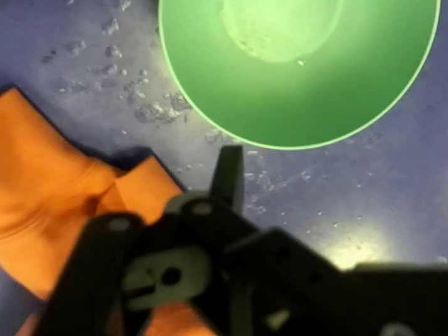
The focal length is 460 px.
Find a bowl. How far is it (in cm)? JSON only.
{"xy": [295, 9], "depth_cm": 33.0}
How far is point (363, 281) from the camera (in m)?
0.085
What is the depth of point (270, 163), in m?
0.379
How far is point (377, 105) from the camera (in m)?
0.292
